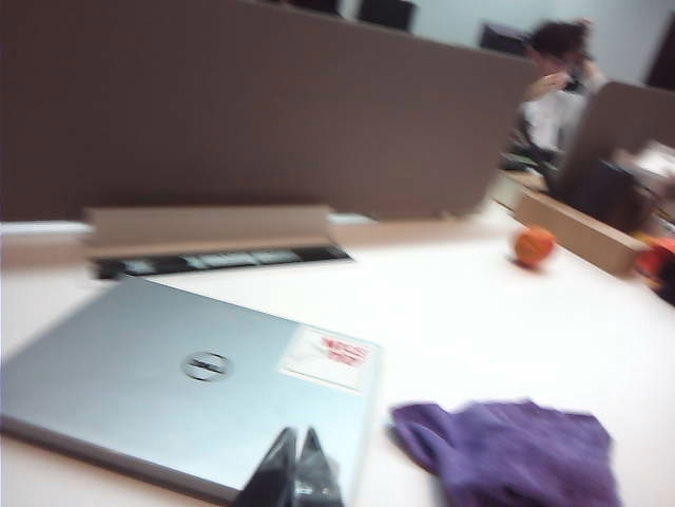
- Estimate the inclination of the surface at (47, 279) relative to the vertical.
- 90 degrees.
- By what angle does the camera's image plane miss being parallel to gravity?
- 25 degrees.
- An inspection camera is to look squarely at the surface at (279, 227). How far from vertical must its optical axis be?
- 87 degrees.
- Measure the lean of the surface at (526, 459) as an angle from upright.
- 75 degrees.
